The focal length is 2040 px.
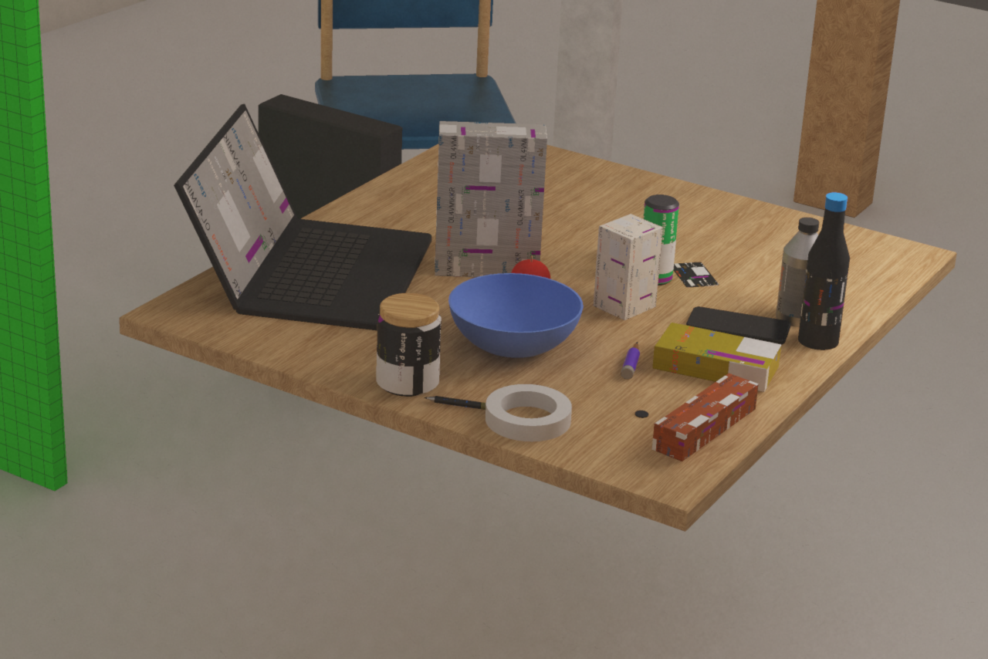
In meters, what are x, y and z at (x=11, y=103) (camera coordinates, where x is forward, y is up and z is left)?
(3.719, 0.411, 0.877)

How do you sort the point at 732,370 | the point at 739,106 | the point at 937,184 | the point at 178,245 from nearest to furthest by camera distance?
the point at 732,370, the point at 178,245, the point at 937,184, the point at 739,106

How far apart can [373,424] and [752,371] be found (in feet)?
5.358

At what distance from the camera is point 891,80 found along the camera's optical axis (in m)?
6.460

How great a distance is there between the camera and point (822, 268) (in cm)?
293.3

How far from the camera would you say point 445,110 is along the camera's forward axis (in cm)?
476.7

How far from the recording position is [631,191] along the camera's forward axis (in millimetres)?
3491

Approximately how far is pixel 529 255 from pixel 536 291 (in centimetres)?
14.0

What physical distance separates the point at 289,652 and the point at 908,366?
177.3 cm

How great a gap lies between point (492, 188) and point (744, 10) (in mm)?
4136

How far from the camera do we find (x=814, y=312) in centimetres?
296.6

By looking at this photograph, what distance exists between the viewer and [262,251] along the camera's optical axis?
3.141m

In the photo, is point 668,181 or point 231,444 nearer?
point 668,181

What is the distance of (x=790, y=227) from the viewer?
3.385 meters

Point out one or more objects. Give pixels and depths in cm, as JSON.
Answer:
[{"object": "box", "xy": [705, 417], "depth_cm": 271.0}, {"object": "jar", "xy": [408, 344], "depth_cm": 276.8}]

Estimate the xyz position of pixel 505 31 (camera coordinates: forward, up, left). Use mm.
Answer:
(6733, 983, -37)

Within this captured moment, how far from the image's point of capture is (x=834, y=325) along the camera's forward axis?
297.5cm

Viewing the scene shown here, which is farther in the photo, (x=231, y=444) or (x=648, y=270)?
(x=231, y=444)
